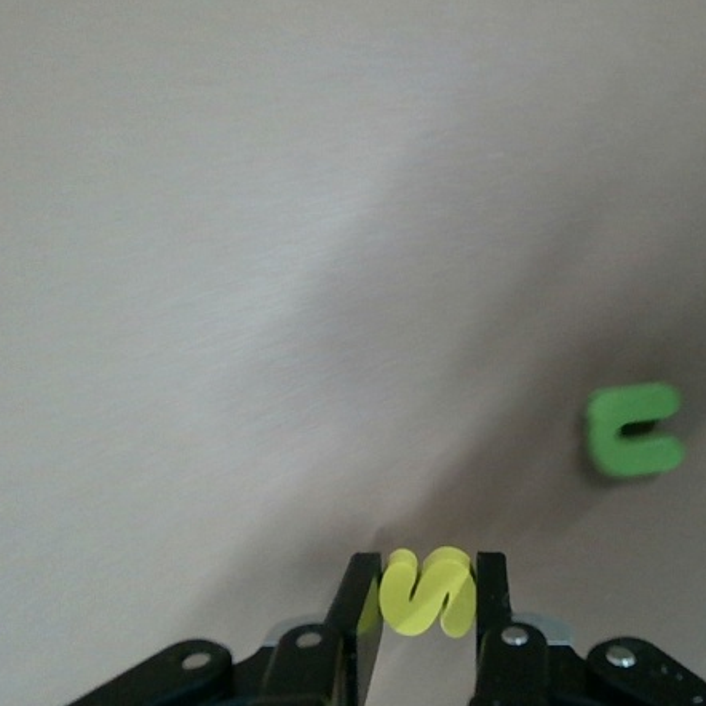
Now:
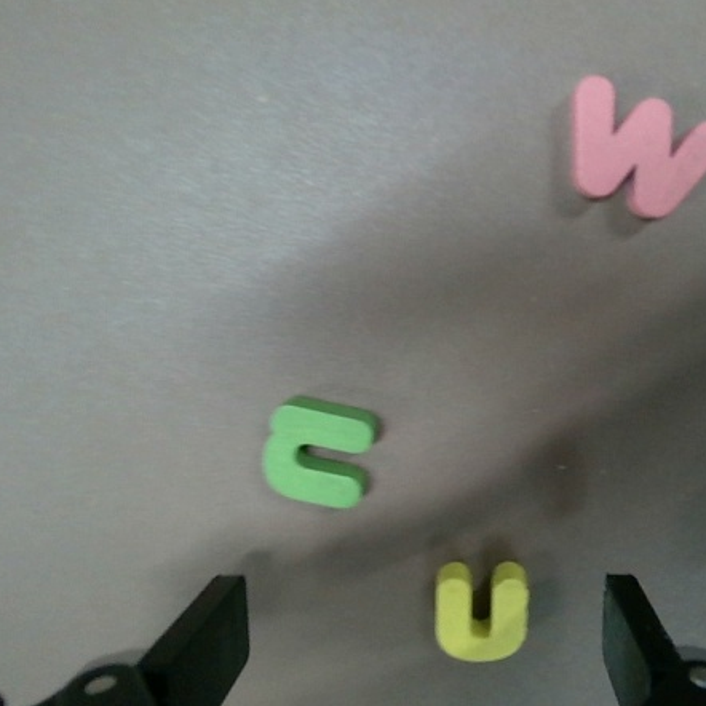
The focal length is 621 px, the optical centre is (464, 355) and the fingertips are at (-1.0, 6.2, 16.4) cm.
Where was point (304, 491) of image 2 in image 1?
[636, 464]
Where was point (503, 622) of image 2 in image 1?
out of view
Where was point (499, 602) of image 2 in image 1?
out of view
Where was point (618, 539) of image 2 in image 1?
out of view
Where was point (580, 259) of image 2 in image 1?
out of view
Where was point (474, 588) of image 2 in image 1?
out of view
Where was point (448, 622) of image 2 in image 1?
out of view
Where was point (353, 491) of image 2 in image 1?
[676, 450]
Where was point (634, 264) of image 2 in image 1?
out of view
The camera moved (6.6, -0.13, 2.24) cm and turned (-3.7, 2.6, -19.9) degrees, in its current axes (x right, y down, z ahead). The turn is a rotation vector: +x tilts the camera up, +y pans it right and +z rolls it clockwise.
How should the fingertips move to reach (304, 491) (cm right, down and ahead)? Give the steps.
In image 1: (636, 464)
Lens distortion: small
Without the rotation = (636, 464) rotated by (3.7, -2.6, 19.9) degrees = (565, 469)
Shift in x = 565 - 304 = 261 px
Pixels from centre = 565 - 464 = 101 px
Depth = (focal length * move right - pixels from centre * move ahead) / shift = (621 * 6.6 - 101 * 2.24) / 261 = (4098.6 - 226.24) / 261 = 3872.36 / 261 = 14.8 cm
Right of the camera = (x - centre x) * depth / focal length = (304 - 464) * 14.8 / 621 = -3.8 cm
Down from the camera = (y - centre y) * depth / focal length = (491 - 355) * 14.8 / 621 = 3.2 cm
From the fingertips = (right, down, depth) - fingertips = (-3.8, 3.2, 14.8) - (-1.0, 6.2, 16.4) = (-2.8, -3.0, -1.6) cm
If I closed now, would that point be between the fingertips? no
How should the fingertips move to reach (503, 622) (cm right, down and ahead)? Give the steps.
In image 1: out of view, so can't triangulate
Estimated depth ≈ 15.8 cm
Right of the camera = (x - centre x) * depth / focal length = (503 - 464) * 15.8 / 621 = 1.0 cm
Down from the camera = (y - centre y) * depth / focal length = (622 - 355) * 15.8 / 621 = 6.8 cm
From the fingertips = (right, down, depth) - fingertips = (1.0, 6.8, 15.8) - (-1.0, 6.2, 16.4) = (2.0, 0.6, -0.6) cm
If I closed now, would that point be between the fingertips? maybe
